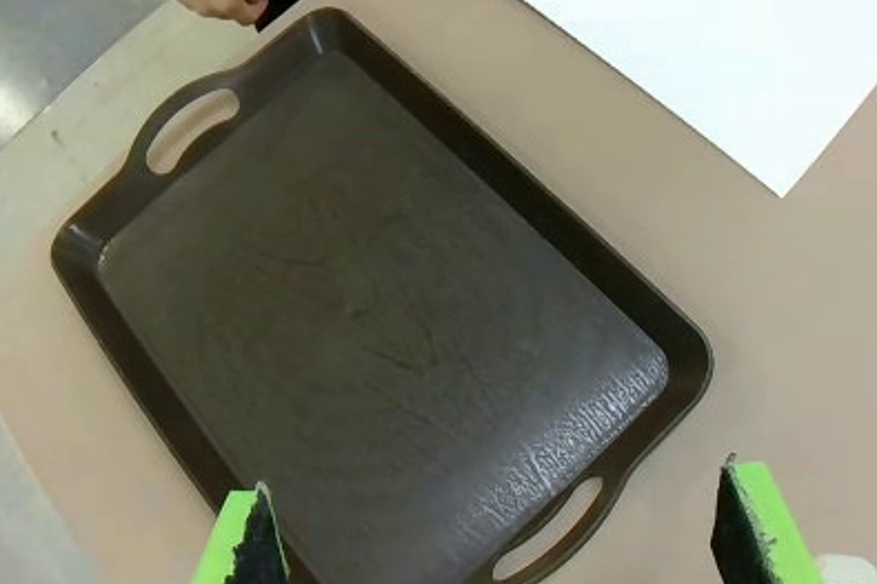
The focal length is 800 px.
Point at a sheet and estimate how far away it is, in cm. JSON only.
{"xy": [722, 9], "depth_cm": 56.7}
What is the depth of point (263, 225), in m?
0.552
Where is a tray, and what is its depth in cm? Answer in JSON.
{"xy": [351, 311], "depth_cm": 52.0}
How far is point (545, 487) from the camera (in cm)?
46.5
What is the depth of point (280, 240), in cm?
54.6
